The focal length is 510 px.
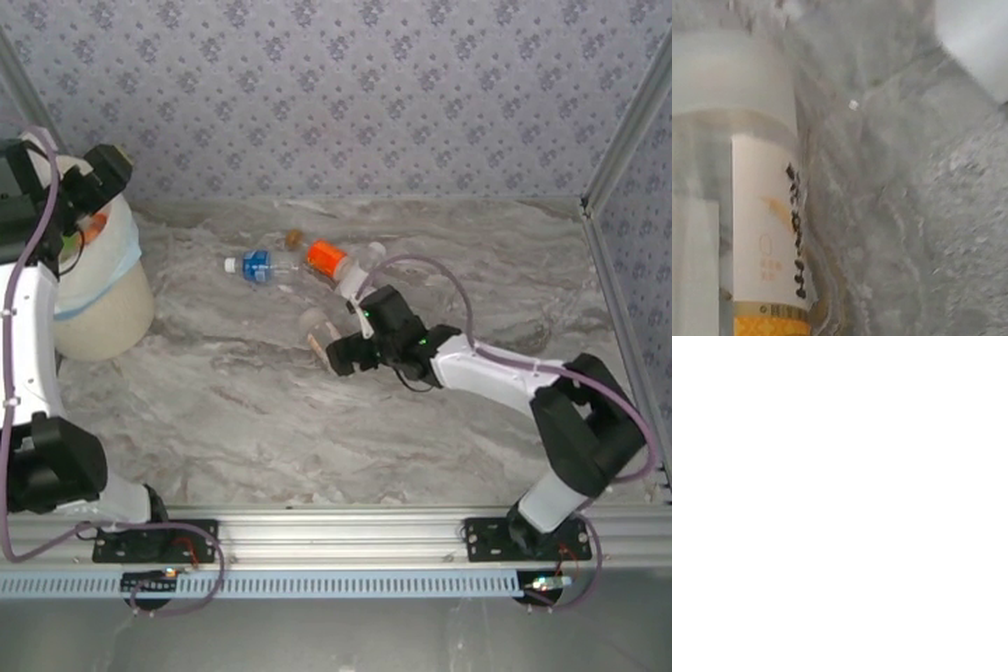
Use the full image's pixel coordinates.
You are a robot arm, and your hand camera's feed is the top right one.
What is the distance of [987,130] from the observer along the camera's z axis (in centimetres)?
21.9

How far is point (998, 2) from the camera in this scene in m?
0.214

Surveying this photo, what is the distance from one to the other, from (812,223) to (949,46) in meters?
0.098

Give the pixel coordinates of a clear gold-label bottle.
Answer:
(723,304)

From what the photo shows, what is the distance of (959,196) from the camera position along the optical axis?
0.680 feet

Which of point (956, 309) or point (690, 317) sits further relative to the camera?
point (956, 309)

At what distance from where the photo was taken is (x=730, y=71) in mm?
182

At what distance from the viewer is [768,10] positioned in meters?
0.257

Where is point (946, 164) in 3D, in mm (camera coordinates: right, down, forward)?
(43, -1, 214)

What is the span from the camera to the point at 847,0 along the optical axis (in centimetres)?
25.4

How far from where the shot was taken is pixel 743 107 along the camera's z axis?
176 mm

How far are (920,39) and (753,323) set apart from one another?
0.155 m

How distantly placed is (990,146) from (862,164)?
2.08 inches

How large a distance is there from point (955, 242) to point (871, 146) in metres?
0.054

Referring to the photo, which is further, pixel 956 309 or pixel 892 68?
pixel 892 68

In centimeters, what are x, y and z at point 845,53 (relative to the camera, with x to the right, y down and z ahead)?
(0.2, -5.2, 24.2)

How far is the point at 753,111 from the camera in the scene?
0.176 meters

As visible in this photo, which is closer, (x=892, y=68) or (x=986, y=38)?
(x=986, y=38)
